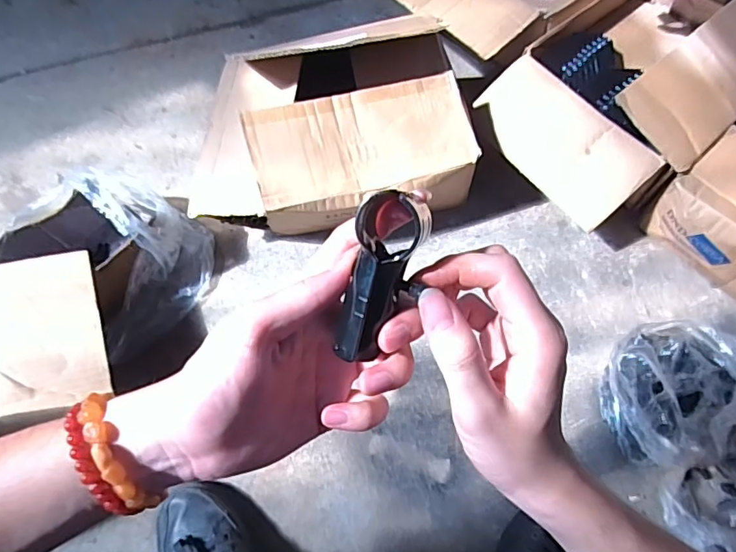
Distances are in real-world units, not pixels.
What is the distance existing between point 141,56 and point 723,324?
109.2 cm

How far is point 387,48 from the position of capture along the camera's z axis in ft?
2.557

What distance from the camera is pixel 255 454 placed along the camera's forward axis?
252mm

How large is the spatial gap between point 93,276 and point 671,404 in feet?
2.344

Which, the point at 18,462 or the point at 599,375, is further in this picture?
the point at 599,375

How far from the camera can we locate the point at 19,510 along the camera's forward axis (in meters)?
0.229

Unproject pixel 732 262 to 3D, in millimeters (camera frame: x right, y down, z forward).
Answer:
(502, -19, 688)

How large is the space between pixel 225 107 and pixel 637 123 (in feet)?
1.960

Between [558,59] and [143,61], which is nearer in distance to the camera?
[558,59]

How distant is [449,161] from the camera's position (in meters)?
0.699

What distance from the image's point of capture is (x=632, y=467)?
645mm

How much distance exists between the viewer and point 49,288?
644 mm

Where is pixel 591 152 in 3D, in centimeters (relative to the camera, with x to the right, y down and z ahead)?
(32.6, -17.9, 73.1)

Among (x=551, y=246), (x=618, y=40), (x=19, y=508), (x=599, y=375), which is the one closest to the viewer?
(x=19, y=508)

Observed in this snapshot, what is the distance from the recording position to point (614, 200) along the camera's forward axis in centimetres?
72.0

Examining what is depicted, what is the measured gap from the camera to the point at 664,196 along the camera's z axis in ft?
2.419

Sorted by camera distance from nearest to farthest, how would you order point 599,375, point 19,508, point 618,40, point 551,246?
point 19,508
point 599,375
point 551,246
point 618,40

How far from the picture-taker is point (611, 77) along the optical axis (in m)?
0.805

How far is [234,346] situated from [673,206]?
71.5cm

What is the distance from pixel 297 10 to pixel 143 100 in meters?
0.368

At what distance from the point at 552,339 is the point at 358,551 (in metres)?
0.496

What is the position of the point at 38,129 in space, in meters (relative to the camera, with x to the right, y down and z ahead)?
(-0.569, -0.254, 0.901)
